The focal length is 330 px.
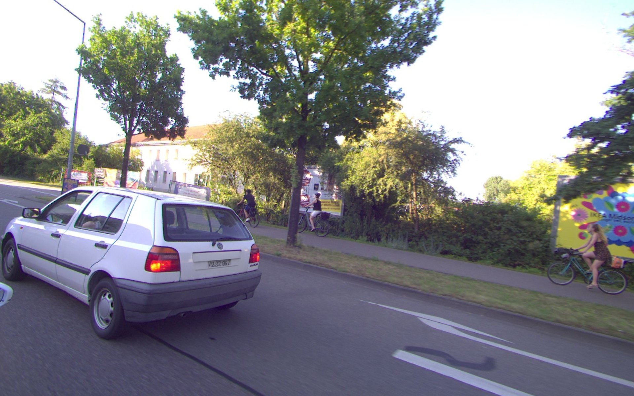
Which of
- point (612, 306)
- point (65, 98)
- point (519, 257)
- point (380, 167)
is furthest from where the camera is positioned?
point (65, 98)

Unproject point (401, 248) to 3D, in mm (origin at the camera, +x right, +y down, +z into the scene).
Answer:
(3323, 1598, 13056)

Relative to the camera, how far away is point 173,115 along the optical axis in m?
15.0

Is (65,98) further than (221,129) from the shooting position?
Yes

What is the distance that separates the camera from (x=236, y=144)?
20315 mm

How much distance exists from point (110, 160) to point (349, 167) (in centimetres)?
3754

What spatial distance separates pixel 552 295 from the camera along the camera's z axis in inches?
298

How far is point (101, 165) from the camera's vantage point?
41328 millimetres

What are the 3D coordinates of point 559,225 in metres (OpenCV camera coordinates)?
(9.27, 0.71, 12.55)

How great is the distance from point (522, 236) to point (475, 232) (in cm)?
242

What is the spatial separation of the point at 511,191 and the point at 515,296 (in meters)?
16.6

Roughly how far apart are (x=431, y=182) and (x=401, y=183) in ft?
4.89

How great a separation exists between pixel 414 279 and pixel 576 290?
179 inches

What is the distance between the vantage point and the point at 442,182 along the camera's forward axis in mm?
13421

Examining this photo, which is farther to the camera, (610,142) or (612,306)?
(612,306)

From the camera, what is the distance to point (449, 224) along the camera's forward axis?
587 inches

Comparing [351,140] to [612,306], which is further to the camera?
[351,140]

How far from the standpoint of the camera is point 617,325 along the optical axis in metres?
5.78

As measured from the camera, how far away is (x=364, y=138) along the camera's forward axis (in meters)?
10.2

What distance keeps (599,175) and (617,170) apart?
0.85ft

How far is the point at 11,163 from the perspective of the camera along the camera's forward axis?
141ft

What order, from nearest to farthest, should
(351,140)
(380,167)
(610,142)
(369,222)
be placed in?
(610,142) → (351,140) → (380,167) → (369,222)

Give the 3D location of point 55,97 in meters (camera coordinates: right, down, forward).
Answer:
(-45.62, -18.27, 56.62)
